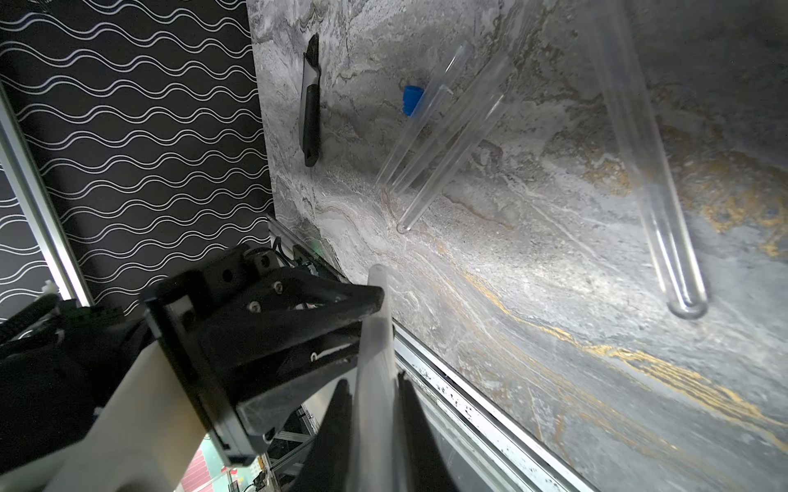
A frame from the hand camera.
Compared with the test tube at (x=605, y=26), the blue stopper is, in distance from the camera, farther.
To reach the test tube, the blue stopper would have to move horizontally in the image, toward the right.
